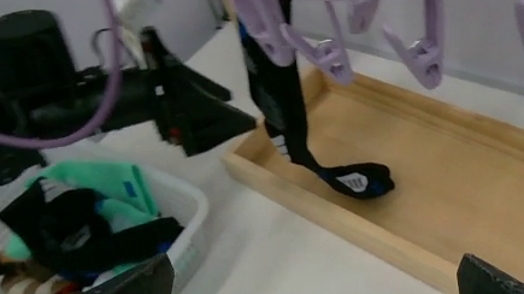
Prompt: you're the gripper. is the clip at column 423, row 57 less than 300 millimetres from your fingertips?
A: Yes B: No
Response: A

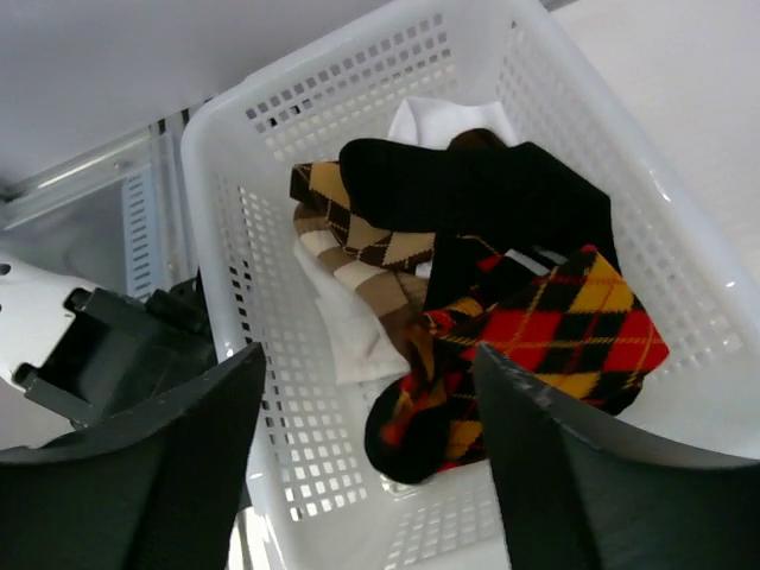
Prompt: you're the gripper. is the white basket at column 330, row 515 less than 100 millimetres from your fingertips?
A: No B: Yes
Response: A

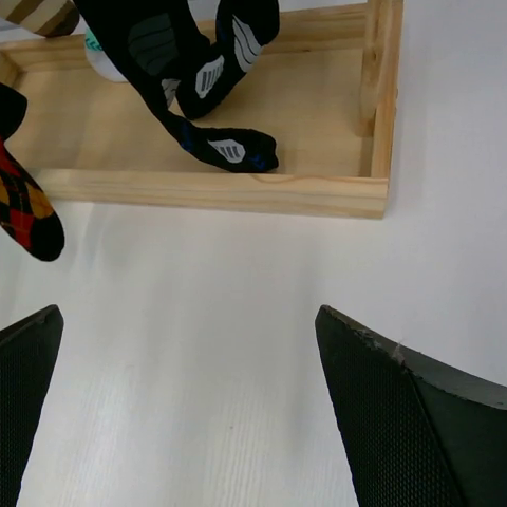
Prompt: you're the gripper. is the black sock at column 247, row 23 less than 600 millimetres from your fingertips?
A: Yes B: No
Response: A

